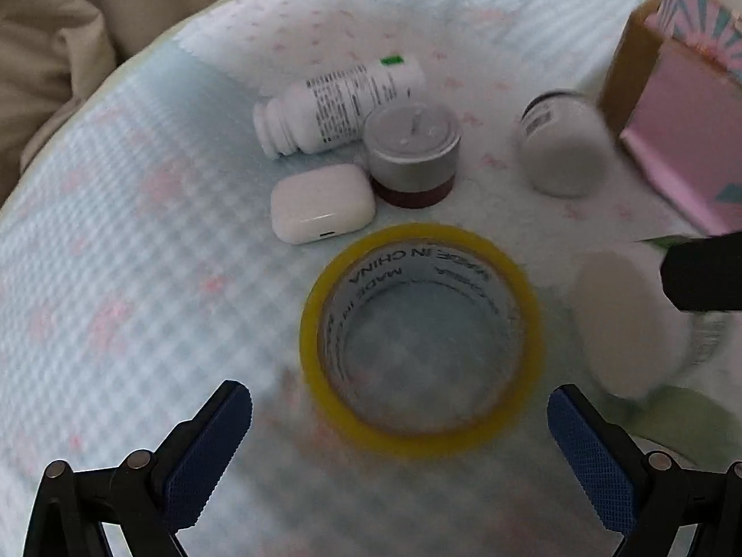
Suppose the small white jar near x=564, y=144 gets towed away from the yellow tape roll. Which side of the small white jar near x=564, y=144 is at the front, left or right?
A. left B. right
B. right

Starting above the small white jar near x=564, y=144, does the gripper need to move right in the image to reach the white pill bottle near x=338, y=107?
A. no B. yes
A. no

